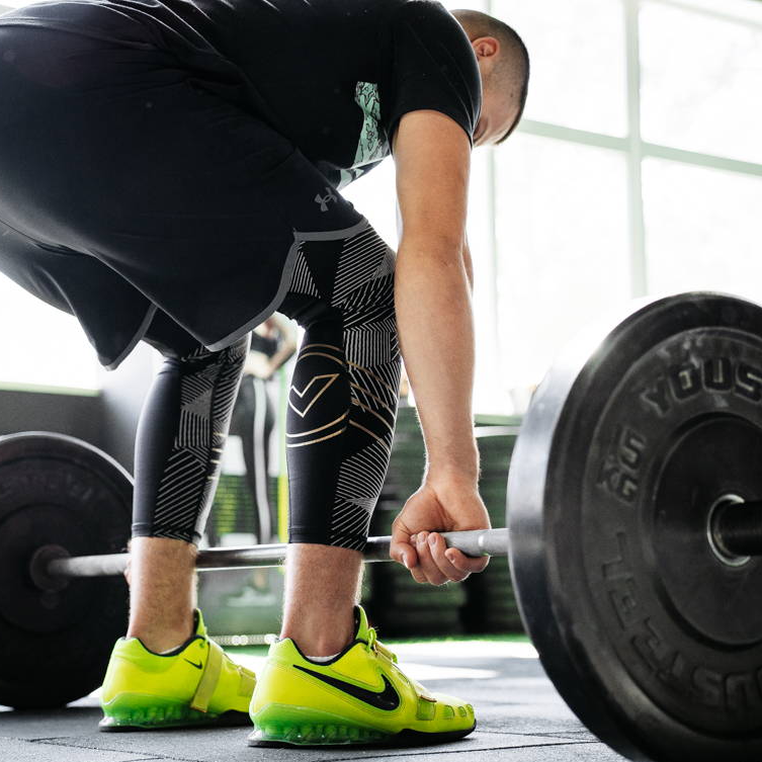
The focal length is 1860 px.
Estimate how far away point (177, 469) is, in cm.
276.6
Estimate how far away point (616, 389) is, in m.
1.973
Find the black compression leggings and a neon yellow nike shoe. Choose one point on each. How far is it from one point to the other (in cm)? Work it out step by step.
Black compression leggings: pixel (315, 401), depth ≈ 246.6 cm
Neon yellow nike shoe: pixel (349, 699), depth ≈ 236.9 cm
Offset in the image plane ≈ 38.3 cm
Depth offset = 246.6 - 236.9 = 9.7 cm
Total distance = √(offset in the image plane² + depth offset²) = √(38.3² + 9.7²) = 39.5 cm
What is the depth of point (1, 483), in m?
3.203
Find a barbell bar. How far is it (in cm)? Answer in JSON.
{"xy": [604, 547], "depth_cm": 194.6}
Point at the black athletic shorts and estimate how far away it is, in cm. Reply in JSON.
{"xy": [112, 182], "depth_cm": 242.5}
